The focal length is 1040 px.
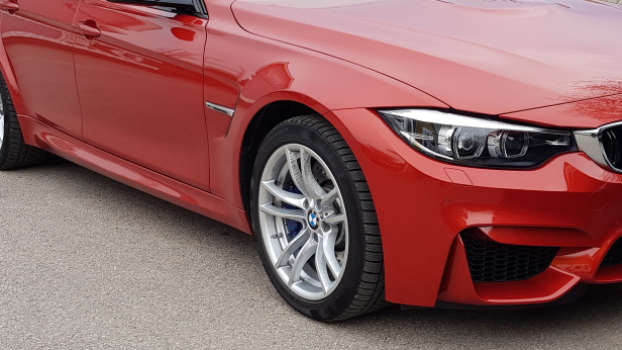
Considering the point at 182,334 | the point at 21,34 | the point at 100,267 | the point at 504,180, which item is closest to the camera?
the point at 504,180

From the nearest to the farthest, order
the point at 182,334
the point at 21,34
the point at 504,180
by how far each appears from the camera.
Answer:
the point at 504,180 < the point at 182,334 < the point at 21,34

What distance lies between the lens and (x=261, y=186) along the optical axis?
3991 mm

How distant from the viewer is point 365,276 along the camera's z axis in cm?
358

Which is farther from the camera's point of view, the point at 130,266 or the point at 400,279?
the point at 130,266

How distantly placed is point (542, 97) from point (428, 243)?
0.59m

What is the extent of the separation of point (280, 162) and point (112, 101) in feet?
4.22

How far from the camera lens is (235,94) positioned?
400 cm

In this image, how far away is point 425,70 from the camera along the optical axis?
3.44 meters

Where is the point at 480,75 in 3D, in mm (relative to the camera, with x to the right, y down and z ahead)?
(553, -325, 3382)

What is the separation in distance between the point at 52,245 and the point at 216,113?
125 cm

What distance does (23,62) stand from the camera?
5622 mm

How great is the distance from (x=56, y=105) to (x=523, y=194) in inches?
116

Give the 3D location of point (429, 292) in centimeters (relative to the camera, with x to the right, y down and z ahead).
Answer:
(39, 39, 344)

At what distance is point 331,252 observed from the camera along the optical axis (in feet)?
12.4

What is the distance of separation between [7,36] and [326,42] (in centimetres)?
264

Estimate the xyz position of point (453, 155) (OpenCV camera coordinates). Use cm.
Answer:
(45, -6, 330)

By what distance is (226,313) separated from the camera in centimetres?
403

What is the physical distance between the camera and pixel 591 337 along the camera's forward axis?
146 inches

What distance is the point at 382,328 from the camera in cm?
383

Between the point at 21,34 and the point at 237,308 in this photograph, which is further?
the point at 21,34

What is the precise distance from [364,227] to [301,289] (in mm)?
546
